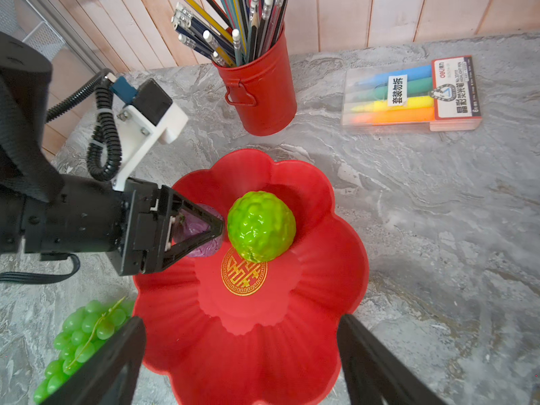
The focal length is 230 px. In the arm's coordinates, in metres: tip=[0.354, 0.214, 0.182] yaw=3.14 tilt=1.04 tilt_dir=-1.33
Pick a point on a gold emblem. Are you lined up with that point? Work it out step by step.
Gold emblem: pixel (244, 274)
Where the gripper would land, going straight down: (294, 333)
Error right in the image ≈ -0.055 m
Error up in the image ≈ 0.058 m
Image right, in the arm's axes = (cos(yaw), sin(yaw)) = (cos(3.14), sin(3.14)) = (-1.000, 0.002)
Image up, in the arm's axes = (-sin(yaw), cos(yaw)) = (-0.002, -1.000)
Move = error right × image right + error up × image up = -0.055 × (-1.000, 0.002) + 0.058 × (-0.002, -1.000) = (0.055, -0.058) m
Goal = tip + move = (0.354, 0.214) + (0.055, -0.058) = (0.409, 0.156) m
Distance to move = √(0.055² + (-0.058)²) = 0.080 m
Lined up (within 0.02 m)? 0.080 ≥ 0.02, so no
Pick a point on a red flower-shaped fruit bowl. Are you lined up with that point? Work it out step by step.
Red flower-shaped fruit bowl: pixel (241, 321)
Where the gripper would land, going straight down: (294, 333)
Error right in the image ≈ -0.059 m
Error up in the image ≈ 0.012 m
Image right, in the arm's axes = (cos(yaw), sin(yaw)) = (cos(3.14), sin(3.14)) = (-1.000, 0.002)
Image up, in the arm's axes = (-sin(yaw), cos(yaw)) = (-0.002, -1.000)
Move = error right × image right + error up × image up = -0.059 × (-1.000, 0.002) + 0.012 × (-0.002, -1.000) = (0.059, -0.012) m
Goal = tip + move = (0.354, 0.214) + (0.059, -0.012) = (0.413, 0.202) m
Distance to move = √(0.059² + (-0.012)²) = 0.060 m
Lined up (within 0.02 m)? 0.060 ≥ 0.02, so no
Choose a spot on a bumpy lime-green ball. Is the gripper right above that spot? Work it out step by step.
Bumpy lime-green ball: pixel (262, 225)
Where the gripper would land, going straight down: (294, 333)
Error right in the image ≈ -0.011 m
Error up in the image ≈ 0.083 m
Image right, in the arm's axes = (cos(yaw), sin(yaw)) = (cos(3.14), sin(3.14)) = (-1.000, 0.002)
Image up, in the arm's axes = (-sin(yaw), cos(yaw)) = (-0.002, -1.000)
Move = error right × image right + error up × image up = -0.011 × (-1.000, 0.002) + 0.083 × (-0.002, -1.000) = (0.011, -0.083) m
Goal = tip + move = (0.354, 0.214) + (0.011, -0.083) = (0.365, 0.131) m
Distance to move = √(0.011² + (-0.083)²) = 0.084 m
Lined up (within 0.02 m)? 0.084 ≥ 0.02, so no
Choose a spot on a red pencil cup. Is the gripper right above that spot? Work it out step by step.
Red pencil cup: pixel (259, 93)
Where the gripper would land, going straight down: (294, 333)
Error right in the image ≈ -0.001 m
Error up in the image ≈ 0.249 m
Image right, in the arm's axes = (cos(yaw), sin(yaw)) = (cos(3.14), sin(3.14)) = (-1.000, 0.002)
Image up, in the arm's axes = (-sin(yaw), cos(yaw)) = (-0.002, -1.000)
Move = error right × image right + error up × image up = -0.001 × (-1.000, 0.002) + 0.249 × (-0.002, -1.000) = (0.001, -0.249) m
Goal = tip + move = (0.354, 0.214) + (0.001, -0.249) = (0.355, -0.035) m
Distance to move = √(0.001² + (-0.249)²) = 0.249 m
Lined up (within 0.02 m)? 0.249 ≥ 0.02, so no
